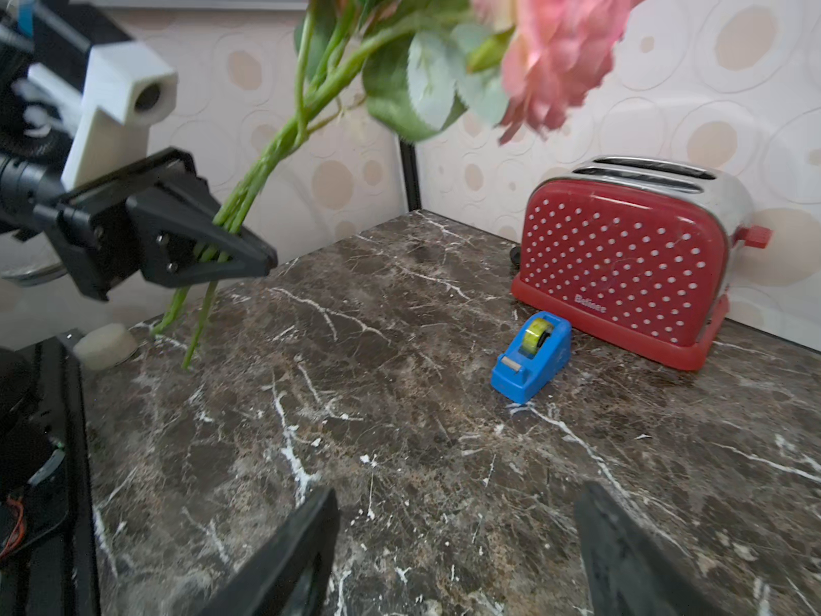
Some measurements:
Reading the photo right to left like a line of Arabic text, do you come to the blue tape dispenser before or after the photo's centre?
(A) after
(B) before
B

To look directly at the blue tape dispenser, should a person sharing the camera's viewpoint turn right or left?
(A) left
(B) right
B

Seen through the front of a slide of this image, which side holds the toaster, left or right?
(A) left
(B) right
B

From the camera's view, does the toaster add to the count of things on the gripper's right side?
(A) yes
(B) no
A

